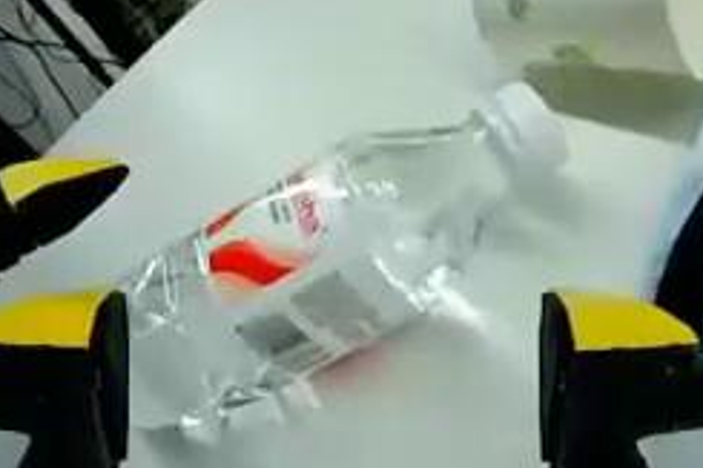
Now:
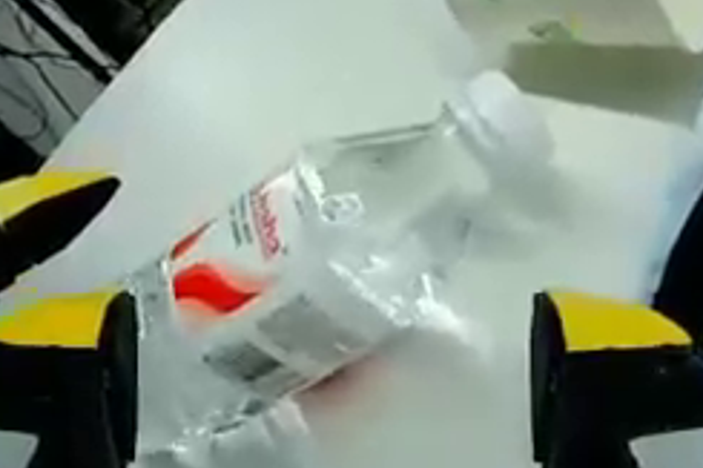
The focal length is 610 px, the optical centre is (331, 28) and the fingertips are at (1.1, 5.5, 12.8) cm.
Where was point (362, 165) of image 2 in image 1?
[392, 160]
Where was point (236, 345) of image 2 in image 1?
[269, 317]
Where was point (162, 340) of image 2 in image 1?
[187, 316]
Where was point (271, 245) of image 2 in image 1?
[310, 224]
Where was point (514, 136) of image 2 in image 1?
[537, 143]
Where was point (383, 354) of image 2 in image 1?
[398, 339]
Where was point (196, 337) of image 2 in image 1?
[231, 308]
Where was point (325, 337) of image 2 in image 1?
[352, 314]
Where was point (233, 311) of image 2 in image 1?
[270, 284]
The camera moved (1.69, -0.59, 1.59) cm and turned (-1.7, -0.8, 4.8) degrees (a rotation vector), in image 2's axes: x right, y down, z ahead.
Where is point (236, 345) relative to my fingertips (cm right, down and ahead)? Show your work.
Match in image 1: (269, 317)
Lens distortion: too large to triangulate
Depth ≈ 14.7 cm
Right of the camera ≈ -2.6 cm
Down from the camera ≈ 8.6 cm
From the fingertips = (right, down, depth) − fingertips = (-2.6, 8.6, 14.7) − (1.1, 5.5, 12.8) = (-3.7, 3.1, 1.9) cm
Between the fingers? no
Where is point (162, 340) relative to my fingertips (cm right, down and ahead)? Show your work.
Match in image 1: (187, 316)
Lens distortion: too large to triangulate
Depth ≈ 15.9 cm
Right of the camera ≈ -5.0 cm
Down from the camera ≈ 9.3 cm
From the fingertips = (right, down, depth) − fingertips = (-5.0, 9.3, 15.9) − (1.1, 5.5, 12.8) = (-6.1, 3.8, 3.1) cm
Between the fingers? no
